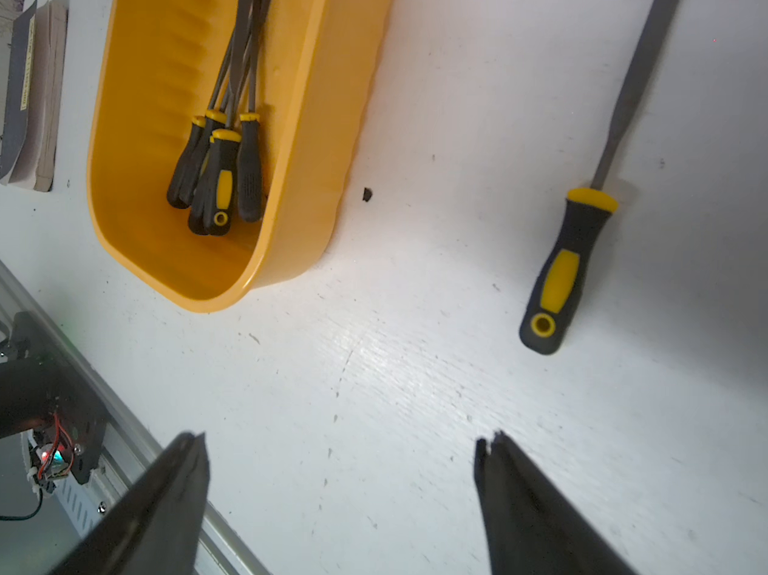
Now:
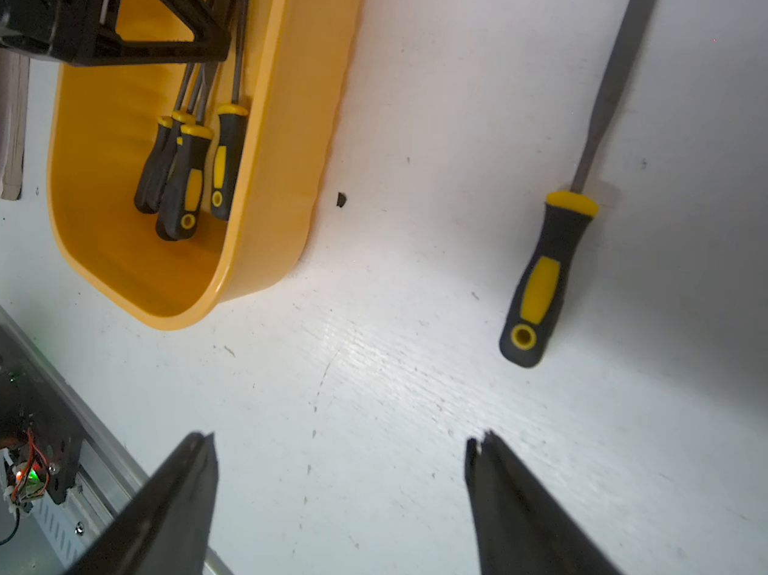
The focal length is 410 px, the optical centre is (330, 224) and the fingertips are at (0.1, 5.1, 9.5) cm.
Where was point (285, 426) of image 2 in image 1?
[307, 411]
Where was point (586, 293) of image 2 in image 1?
[604, 284]
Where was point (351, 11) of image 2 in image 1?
[380, 16]
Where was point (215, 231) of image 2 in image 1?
[243, 229]
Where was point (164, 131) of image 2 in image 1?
[197, 130]
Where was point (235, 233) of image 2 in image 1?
[270, 225]
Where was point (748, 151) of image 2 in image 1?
[762, 152]
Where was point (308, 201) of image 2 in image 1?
[334, 195]
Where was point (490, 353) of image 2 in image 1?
[509, 341]
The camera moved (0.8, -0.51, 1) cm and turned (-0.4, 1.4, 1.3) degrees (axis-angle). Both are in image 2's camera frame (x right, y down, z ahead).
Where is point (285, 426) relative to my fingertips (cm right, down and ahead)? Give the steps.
Match in image 1: (307, 411)
Lens distortion: small
Corrected for the turn = (307, 411) rotated by (0.4, -1.4, -1.3) degrees = (301, 408)
Disparity in y = 408 - 426 = -18 px
Pixels from centre = 408 - 224 = 184 px
Depth = (focal length * move down - pixels from centre * move ahead) / disparity = (410 * (-0.51) - 184 * 1) / (-18) = (-209.1 - 184) / (-18) = -393.1 / (-18) = 21.8 cm
Right of the camera ≈ -2.5 cm
Down from the camera ≈ 10.1 cm
Offset = (right, down, depth) - fingertips = (-2.5, 10.1, 21.8) - (0.1, 5.1, 9.5) = (-2.6, 5.0, 12.3) cm
Between the fingers? no
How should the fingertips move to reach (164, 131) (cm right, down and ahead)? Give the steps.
Match in image 1: (197, 130)
Lens distortion: small
Corrected for the turn = (197, 130) rotated by (0.4, -1.4, -1.3) degrees = (183, 129)
Disparity in x = 183 - 164 = 19 px
Pixels from centre = 183 - 330 = -147 px
Depth = (focal length * move right - pixels from centre * move ahead) / disparity = (410 * 0.8 - (-147) * 1) / 19 = (328 - (-147)) / 19 = 475 / 19 = 25.0 cm
Right of the camera ≈ -10.2 cm
Down from the camera ≈ -5.3 cm
Offset = (right, down, depth) - fingertips = (-10.2, -5.3, 25.0) - (0.1, 5.1, 9.5) = (-10.3, -10.4, 15.5) cm
Between the fingers? no
